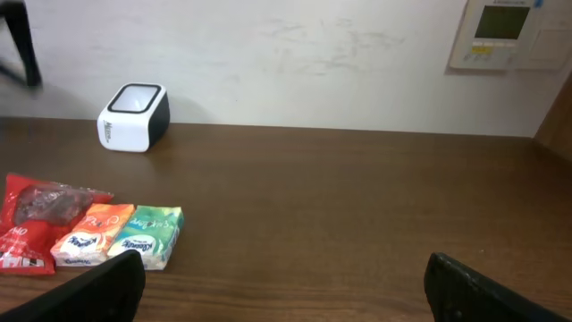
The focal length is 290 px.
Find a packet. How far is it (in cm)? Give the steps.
Pixel: (147, 236)
Edges: (126, 225), (174, 244)
Size in the image = √((174 - 126)² + (244 - 225)²) = 52 px
Physical size ≈ 5.6 cm
Depth = focal length · physical size / size in the image = 290 · 5.6 / 52 = 31.2 cm
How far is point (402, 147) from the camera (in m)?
0.573
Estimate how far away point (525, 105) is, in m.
0.614
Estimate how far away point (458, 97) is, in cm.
60.6
